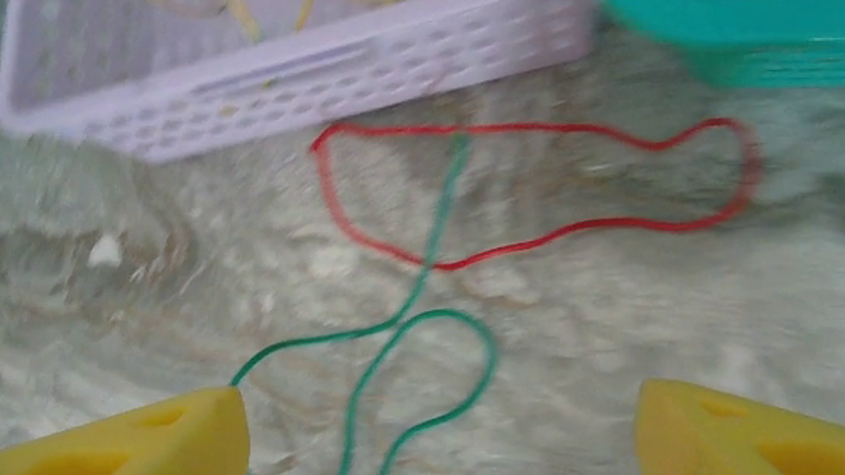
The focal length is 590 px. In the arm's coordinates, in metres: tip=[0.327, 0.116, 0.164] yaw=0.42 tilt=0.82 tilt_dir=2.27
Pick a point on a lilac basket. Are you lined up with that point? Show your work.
Lilac basket: at (326, 82)
Where the gripper would land if it went straight down: (550, 403)
Error right in the image ≈ -0.076 m
Error up in the image ≈ 0.126 m
Image right, in the arm's axes = (cos(yaw), sin(yaw)) = (cos(0.42), sin(0.42)) = (0.913, 0.408)
Image up, in the arm's axes = (-sin(yaw), cos(yaw)) = (-0.408, 0.913)
Move = error right * image right + error up * image up = -0.076 * (0.913, 0.408) + 0.126 * (-0.408, 0.913) = (-0.121, 0.084) m
Goal = tip + move = (0.327, 0.116) + (-0.121, 0.084) = (0.206, 0.200) m
Distance to move = sqrt((-0.121)^2 + 0.084^2) = 0.147 m
Lined up (within 0.02 m)? 0.147 >= 0.02, so no
